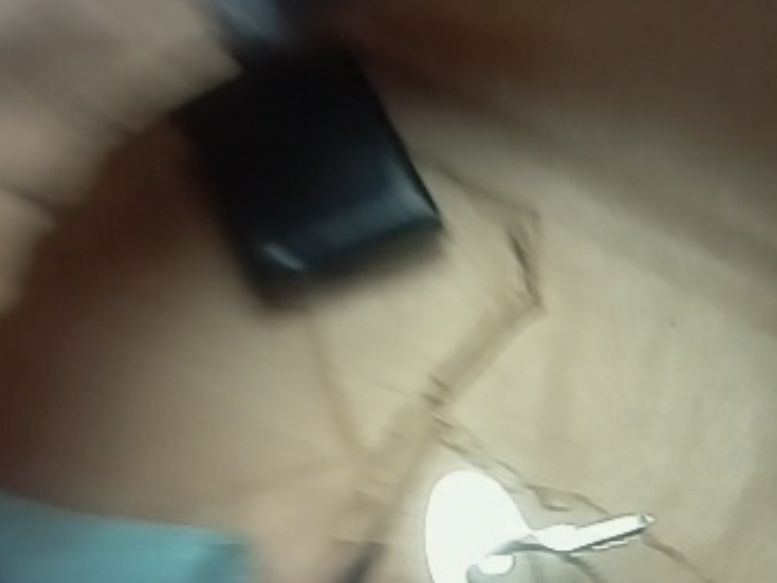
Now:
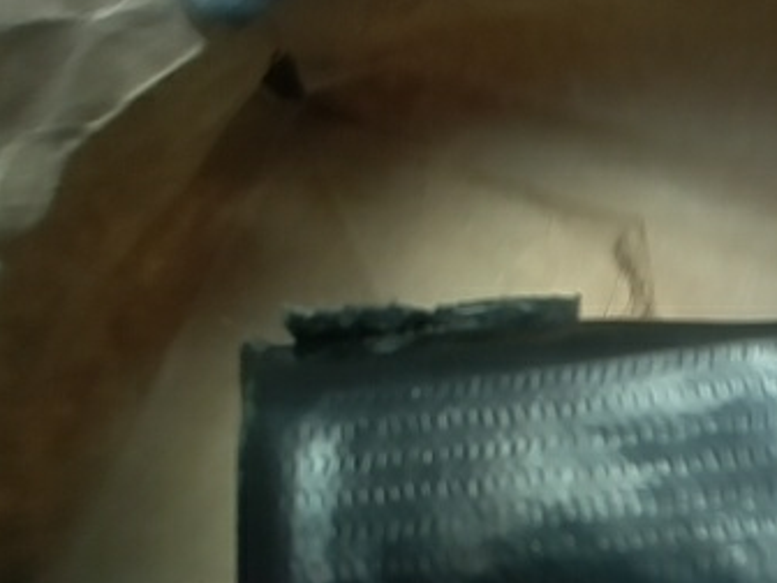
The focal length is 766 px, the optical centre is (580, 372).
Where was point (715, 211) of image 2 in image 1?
[612, 215]
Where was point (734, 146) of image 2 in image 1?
[635, 164]
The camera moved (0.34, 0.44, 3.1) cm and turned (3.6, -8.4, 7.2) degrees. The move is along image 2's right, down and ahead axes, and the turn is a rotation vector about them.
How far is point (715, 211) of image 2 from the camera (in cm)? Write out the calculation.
Same point in image 1: (612, 215)
Lens distortion: small
With the camera's turn undone = (612, 215) rotated by (-3.6, 8.4, -7.2) degrees = (708, 253)
Disparity in y = 253 − 211 = 42 px
Pixels from centre = 253 − 372 = -119 px
Depth = (focal length × move down − pixels from centre × move ahead) ÷ disparity = (766 × 0.44 − (-119) × 3.1) ÷ 42 = (337.04 − (-368.9)) ÷ 42 = 705.94 ÷ 42 = 16.8 cm
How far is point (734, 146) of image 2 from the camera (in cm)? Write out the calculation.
Same point in image 1: (635, 164)
Lens distortion: small
With the camera's turn undone = (635, 164) rotated by (-3.6, 8.4, -7.2) degrees = (724, 199)
Disparity in y = 199 − 146 = 53 px
Pixels from centre = 199 − 372 = -173 px
Depth = (focal length × move down − pixels from centre × move ahead) ÷ disparity = (766 × 0.44 − (-173) × 3.1) ÷ 53 = (337.04 − (-536.3)) ÷ 53 = 873.34 ÷ 53 = 16.5 cm
